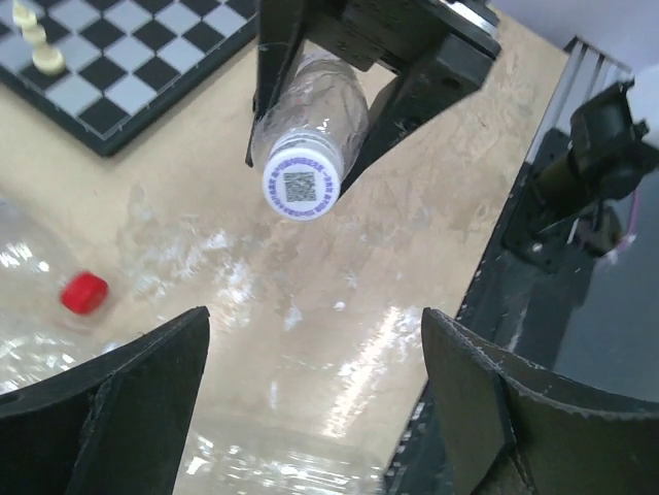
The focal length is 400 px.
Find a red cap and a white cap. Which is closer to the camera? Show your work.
Red cap: pixel (85, 293), depth ≈ 30.4 cm
White cap: pixel (303, 174), depth ≈ 14.8 cm
Depths: 14.8 < 30.4
Answer: white cap
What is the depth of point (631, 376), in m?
0.425
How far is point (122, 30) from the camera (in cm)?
41.5
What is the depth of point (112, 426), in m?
0.082
